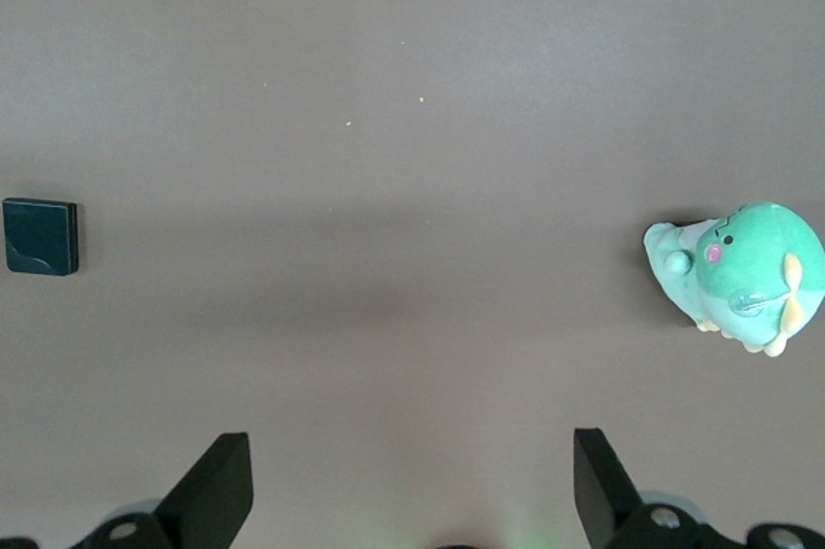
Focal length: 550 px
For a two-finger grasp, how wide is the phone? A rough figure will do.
Something like 78 millimeters.

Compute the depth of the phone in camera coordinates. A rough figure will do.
The depth is 610 millimeters.

